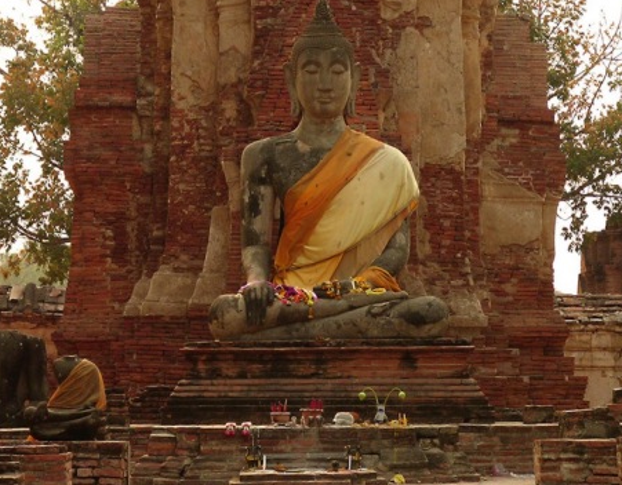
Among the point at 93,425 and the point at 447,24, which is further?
the point at 447,24

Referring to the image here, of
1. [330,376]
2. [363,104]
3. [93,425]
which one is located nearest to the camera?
[93,425]

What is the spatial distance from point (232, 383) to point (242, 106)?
15.0 ft

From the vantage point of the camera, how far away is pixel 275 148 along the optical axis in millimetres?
16397

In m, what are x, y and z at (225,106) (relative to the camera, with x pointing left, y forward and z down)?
(0.86, 18.39, -1.37)

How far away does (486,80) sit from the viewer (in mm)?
20351

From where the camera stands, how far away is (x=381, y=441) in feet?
41.4

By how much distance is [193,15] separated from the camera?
18.8 metres

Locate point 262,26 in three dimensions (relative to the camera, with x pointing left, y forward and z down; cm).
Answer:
(48, 1805, -213)

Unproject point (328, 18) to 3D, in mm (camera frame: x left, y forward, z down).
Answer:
(-160, 16359, -2007)

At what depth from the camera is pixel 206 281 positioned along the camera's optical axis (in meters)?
18.1

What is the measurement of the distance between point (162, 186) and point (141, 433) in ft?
17.1

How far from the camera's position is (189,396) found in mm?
14325

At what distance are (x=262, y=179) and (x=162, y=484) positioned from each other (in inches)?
179

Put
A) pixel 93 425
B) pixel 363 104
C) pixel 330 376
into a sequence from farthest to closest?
pixel 363 104, pixel 330 376, pixel 93 425

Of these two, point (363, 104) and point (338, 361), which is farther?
point (363, 104)

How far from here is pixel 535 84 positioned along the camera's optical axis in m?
21.1

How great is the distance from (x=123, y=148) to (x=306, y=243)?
4320 mm

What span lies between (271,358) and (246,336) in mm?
663

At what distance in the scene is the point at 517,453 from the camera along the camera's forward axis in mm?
13855

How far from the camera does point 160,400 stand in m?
17.1

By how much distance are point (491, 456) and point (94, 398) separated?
324cm

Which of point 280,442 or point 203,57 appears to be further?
point 203,57
